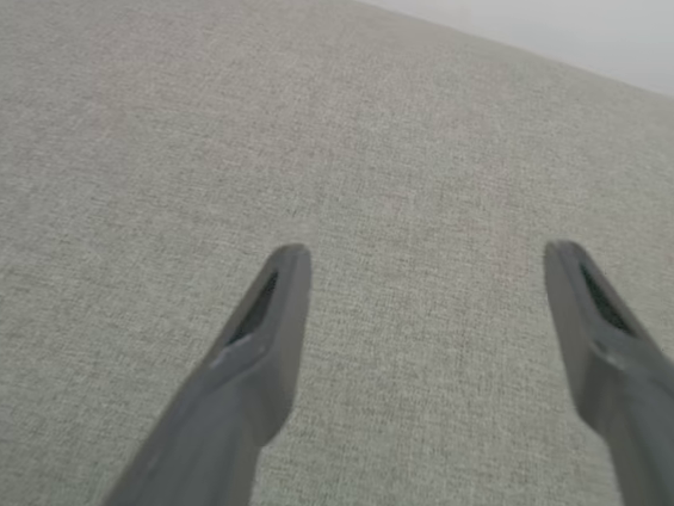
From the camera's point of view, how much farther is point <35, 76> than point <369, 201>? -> Point <35, 76> sits 4.2 centimeters further back.
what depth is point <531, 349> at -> Looks like 22.5 centimeters.
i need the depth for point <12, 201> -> I'd estimate 24.7 centimeters.
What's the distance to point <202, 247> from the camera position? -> It's roughly 23.9 centimeters from the lens.
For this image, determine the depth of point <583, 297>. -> 8.5 centimeters.
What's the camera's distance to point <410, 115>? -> 32.1 centimeters or so.
